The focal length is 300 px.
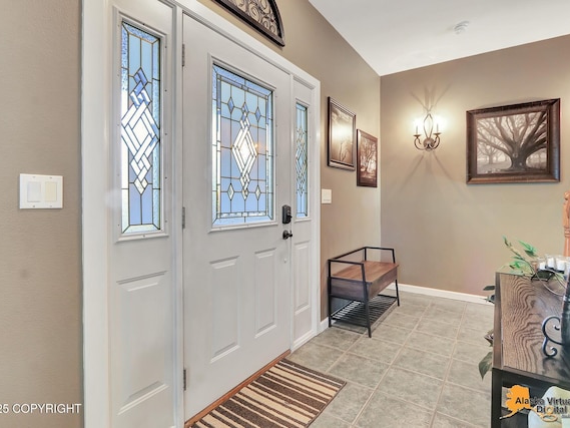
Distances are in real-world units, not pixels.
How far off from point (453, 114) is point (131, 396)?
3.87m

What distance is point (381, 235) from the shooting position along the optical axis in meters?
3.97

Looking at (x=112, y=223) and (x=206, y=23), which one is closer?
(x=112, y=223)

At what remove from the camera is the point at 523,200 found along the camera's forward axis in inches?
123

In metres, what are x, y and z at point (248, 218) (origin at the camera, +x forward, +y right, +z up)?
(1.94, -0.23, -0.03)

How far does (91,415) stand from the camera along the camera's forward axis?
3.95ft

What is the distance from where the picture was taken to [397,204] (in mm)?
3857

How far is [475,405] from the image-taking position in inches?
65.9

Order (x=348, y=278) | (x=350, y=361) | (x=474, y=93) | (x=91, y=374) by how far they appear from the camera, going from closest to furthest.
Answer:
(x=91, y=374)
(x=350, y=361)
(x=348, y=278)
(x=474, y=93)

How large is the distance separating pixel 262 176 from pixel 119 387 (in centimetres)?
134

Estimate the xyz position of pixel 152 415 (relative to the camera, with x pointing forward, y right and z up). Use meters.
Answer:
(1.44, -0.62, -0.94)

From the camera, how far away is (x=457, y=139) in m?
3.43

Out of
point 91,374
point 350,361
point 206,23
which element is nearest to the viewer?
point 91,374

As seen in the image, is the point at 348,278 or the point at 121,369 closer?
the point at 121,369

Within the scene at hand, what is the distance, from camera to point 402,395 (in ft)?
5.85

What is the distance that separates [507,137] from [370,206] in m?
1.58

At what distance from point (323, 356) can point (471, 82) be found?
328cm

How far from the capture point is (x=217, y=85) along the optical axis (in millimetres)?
1726

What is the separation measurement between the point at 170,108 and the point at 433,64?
10.9 ft

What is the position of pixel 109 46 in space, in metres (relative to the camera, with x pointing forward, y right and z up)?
(1.25, -0.70, 0.67)

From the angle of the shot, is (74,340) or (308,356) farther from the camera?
(308,356)

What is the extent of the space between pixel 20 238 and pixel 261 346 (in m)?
1.48

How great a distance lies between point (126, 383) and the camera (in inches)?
52.8
